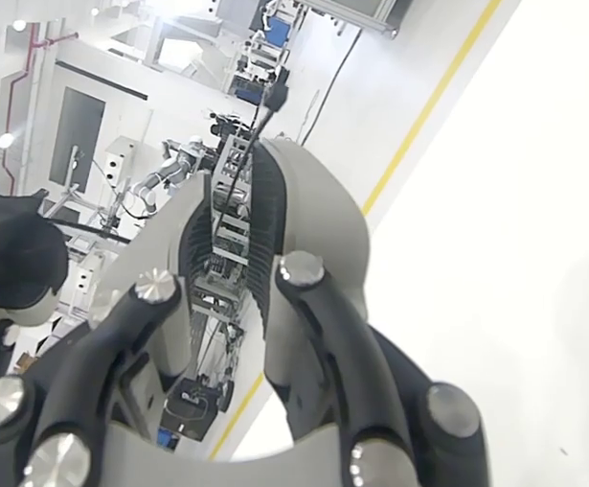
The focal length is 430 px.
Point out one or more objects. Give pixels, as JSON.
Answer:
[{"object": "zip tie", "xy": [270, 104]}]

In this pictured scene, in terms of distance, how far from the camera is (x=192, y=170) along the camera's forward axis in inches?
174.35

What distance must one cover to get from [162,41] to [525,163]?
792.2cm

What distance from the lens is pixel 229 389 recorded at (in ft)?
12.984

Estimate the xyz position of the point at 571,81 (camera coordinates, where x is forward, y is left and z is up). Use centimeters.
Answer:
(27.4, -16.4, 10.0)

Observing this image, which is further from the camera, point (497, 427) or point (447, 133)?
point (447, 133)

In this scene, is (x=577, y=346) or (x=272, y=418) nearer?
(x=577, y=346)

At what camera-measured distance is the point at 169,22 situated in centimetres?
680.0

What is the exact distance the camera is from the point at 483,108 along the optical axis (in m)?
0.348

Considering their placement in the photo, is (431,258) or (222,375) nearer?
(431,258)

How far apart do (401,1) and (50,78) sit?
670.9 centimetres

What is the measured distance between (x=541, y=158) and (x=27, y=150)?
8964 mm

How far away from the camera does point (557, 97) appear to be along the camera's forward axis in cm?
28.2

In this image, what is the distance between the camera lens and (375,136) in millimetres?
2665

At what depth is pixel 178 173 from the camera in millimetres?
4224

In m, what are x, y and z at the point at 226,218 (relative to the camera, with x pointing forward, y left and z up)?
(4.334, 0.720, 0.288)

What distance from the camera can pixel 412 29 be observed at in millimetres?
2670

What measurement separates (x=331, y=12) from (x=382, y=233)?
9.506 feet
